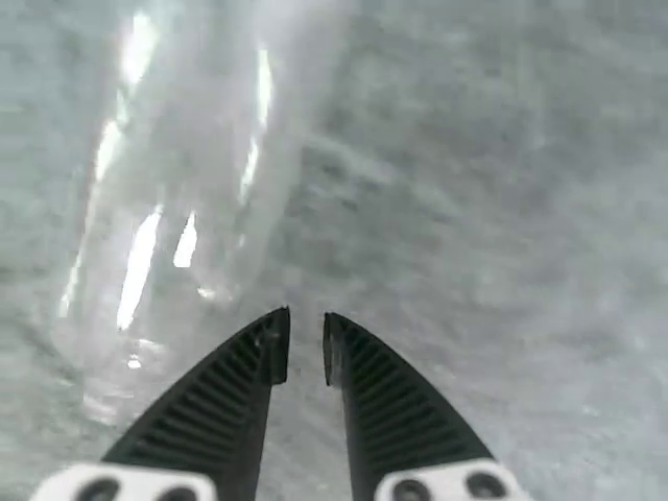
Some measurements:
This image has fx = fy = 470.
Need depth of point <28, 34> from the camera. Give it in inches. 5 inches.
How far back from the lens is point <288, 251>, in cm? 14 centimeters.
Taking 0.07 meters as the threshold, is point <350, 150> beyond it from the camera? Yes.
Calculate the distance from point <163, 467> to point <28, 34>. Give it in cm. 11 centimeters.
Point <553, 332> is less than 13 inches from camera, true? Yes.
